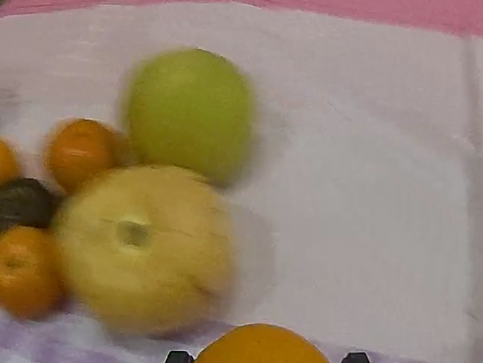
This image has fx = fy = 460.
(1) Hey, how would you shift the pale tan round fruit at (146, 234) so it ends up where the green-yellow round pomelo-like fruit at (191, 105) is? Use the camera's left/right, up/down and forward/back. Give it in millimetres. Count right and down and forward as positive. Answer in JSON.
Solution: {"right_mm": 11, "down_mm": -54, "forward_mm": 25}
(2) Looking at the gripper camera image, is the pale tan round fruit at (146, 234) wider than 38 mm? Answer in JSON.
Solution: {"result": true}
